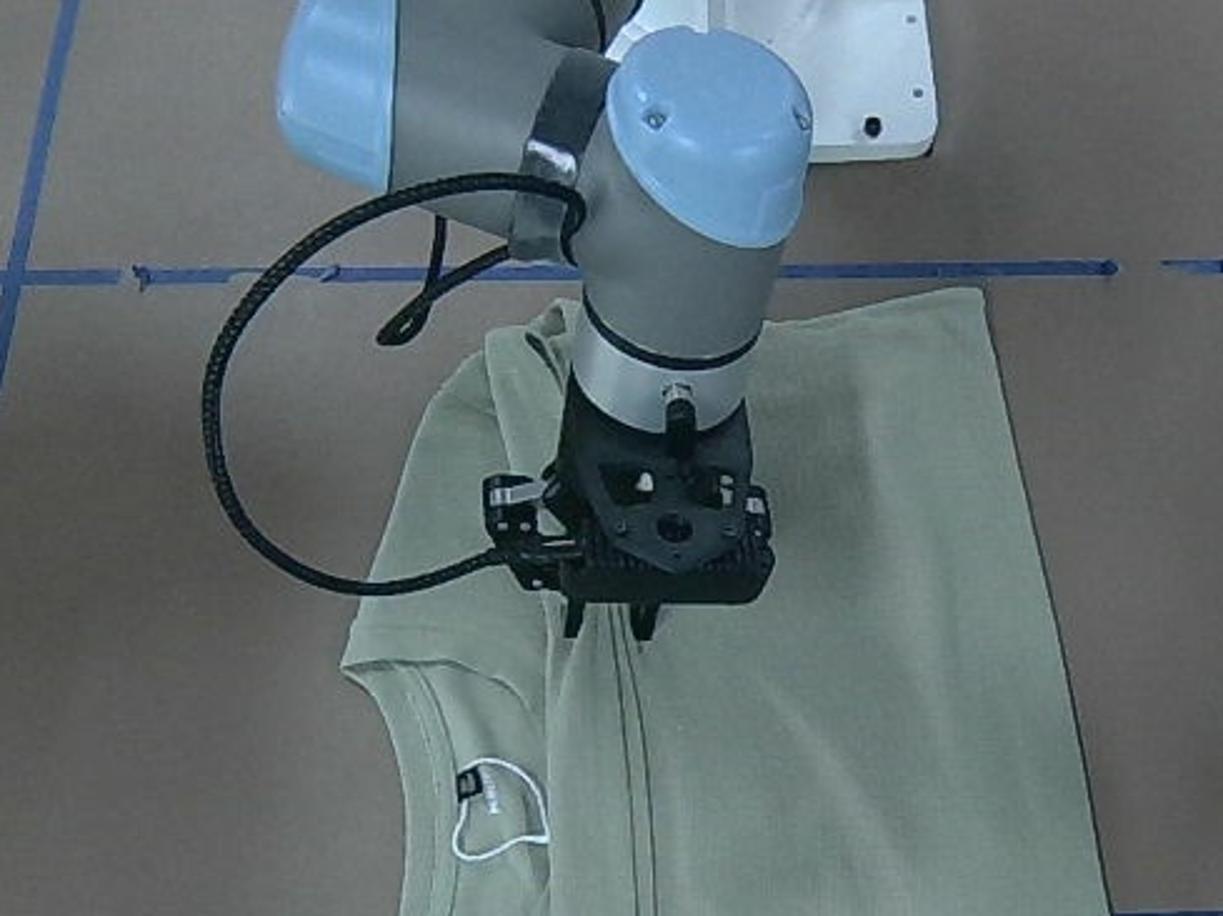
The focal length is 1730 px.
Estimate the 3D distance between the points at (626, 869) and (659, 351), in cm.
26.6
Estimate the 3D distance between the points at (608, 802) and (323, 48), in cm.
36.9
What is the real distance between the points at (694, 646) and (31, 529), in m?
0.358
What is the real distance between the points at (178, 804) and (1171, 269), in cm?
62.4
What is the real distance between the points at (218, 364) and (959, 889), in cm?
50.8
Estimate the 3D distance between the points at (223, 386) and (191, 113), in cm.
19.5
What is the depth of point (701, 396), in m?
0.711
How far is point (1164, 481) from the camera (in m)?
0.955
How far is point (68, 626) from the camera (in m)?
0.884
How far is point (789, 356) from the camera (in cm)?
94.5
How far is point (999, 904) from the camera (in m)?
0.836
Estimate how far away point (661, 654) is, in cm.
88.7
